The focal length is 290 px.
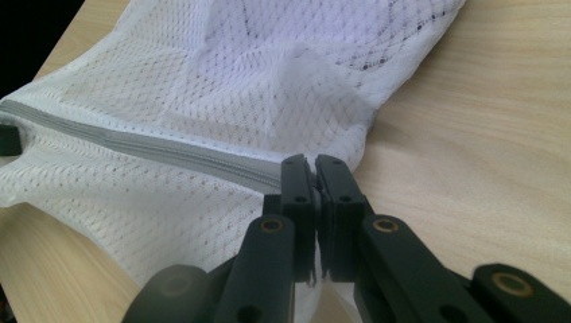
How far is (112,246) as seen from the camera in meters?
0.190

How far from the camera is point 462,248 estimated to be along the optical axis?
0.127 m

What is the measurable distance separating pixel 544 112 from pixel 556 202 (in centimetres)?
4.0

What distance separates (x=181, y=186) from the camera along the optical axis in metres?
0.171

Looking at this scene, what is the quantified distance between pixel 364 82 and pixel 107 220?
18.0 centimetres

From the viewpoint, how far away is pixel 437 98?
0.152m

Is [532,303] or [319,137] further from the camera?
[319,137]

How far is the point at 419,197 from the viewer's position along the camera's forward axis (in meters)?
0.141

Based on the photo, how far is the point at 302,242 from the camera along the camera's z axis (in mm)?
75

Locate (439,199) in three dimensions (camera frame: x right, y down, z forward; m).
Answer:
(0.073, 0.018, 0.137)

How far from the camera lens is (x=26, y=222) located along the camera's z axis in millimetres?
298

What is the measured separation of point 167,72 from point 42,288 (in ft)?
0.707

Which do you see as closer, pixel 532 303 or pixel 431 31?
pixel 532 303

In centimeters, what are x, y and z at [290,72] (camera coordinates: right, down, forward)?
(0.3, -4.8, 15.6)

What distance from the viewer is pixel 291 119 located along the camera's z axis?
0.501 feet

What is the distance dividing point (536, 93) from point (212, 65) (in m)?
0.188

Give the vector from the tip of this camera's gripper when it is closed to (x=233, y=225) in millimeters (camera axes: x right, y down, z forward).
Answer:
(-36, 27, 42)

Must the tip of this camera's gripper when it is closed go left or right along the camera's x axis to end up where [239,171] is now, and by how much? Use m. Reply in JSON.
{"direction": "left", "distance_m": 0.033}

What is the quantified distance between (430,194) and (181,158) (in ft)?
0.452

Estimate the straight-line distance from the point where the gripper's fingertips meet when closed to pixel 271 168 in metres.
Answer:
0.032

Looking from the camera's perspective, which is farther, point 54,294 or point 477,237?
point 54,294

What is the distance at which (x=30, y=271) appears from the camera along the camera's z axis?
26.6 cm

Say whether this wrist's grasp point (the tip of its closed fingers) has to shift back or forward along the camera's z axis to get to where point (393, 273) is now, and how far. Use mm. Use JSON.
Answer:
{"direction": "back", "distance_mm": 59}

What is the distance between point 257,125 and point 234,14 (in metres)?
0.093

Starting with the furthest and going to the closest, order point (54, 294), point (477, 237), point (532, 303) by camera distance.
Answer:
1. point (54, 294)
2. point (477, 237)
3. point (532, 303)

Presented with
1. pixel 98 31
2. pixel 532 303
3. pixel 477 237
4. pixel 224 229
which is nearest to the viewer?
pixel 532 303

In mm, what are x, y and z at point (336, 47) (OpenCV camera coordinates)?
(29, -66, 169)
